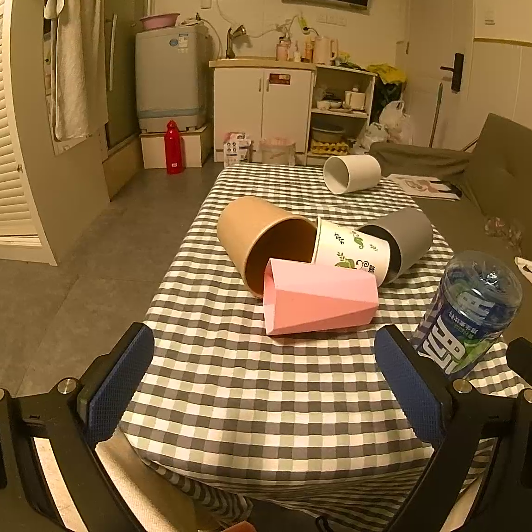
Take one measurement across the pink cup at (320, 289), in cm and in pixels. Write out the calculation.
Real size ≈ 5.6 cm
Endpoints: (317, 331), (323, 266)
Size in the image = sqrt((323 - 317)^2 + (331 - 266)^2) = 65 px
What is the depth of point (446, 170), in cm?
116.7
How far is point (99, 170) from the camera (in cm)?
138.1
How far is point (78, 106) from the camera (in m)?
0.978
